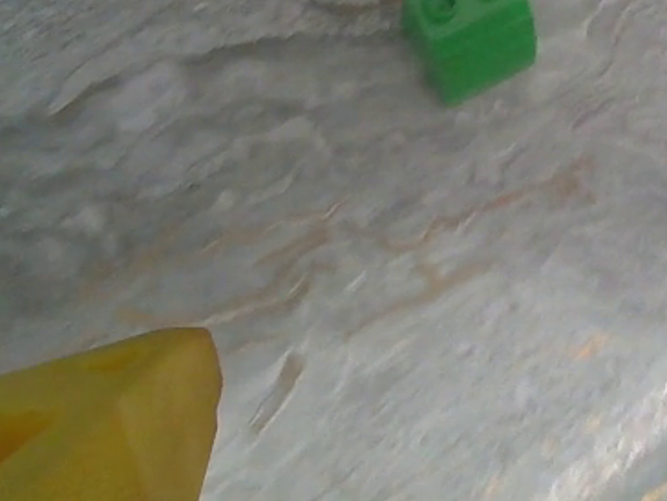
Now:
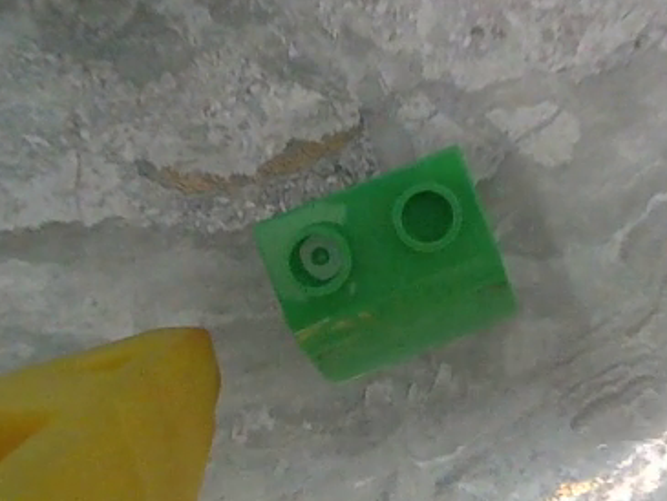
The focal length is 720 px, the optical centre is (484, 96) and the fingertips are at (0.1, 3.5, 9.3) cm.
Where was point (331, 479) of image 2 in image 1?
[441, 168]
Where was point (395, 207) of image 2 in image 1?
out of view
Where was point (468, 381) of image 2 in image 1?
[512, 108]
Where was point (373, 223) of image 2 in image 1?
out of view
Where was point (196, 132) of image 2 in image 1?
out of view
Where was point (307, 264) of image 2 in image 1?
[436, 9]
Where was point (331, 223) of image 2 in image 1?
out of view
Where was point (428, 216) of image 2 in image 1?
out of view
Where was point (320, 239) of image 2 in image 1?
out of view
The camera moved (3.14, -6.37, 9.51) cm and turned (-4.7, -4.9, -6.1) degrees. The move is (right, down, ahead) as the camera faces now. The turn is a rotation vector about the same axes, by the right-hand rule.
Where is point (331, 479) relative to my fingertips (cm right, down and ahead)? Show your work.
Match in image 1: (441, 168)
Lens distortion: small
Corrected for the turn = (441, 168) rotated by (4.7, 4.9, 6.1) degrees = (498, 107)
Shift in y = 107 - 479 = -372 px
Pixels from centre = 107 - 96 = 11 px
Depth = (focal length * move down - pixels from centre * move ahead) / shift = (720 * (-6.37) - 11 * 9.51) / (-372) = (-4586.4 - 104.61) / (-372) = -4691.01 / (-372) = 12.6 cm
Right of the camera = (x - centre x) * depth / focal length = (331 - 484) * 12.6 / 720 = -2.7 cm
Down from the camera = (y - centre y) * depth / focal length = (479 - 96) * 12.6 / 720 = 6.7 cm
From the fingertips = (right, down, depth) - fingertips = (-2.7, 6.7, 12.6) - (0.1, 3.5, 9.3) = (-2.8, 3.2, 3.3) cm
Between the fingers? no
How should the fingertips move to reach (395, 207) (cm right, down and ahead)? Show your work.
Match in image 1: out of view, so can't triangulate
Depth by eye ≈ 9.8 cm
Right of the camera = (x - centre x) * depth / focal length = (395 - 484) * 9.8 / 720 = -1.2 cm
Down from the camera = (y - centre y) * depth / focal length = (207 - 96) * 9.8 / 720 = 1.5 cm
From the fingertips = (right, down, depth) - fingertips = (-1.2, 1.5, 9.8) - (0.1, 3.5, 9.3) = (-1.3, -2.0, 0.5) cm
Between the fingers? maybe
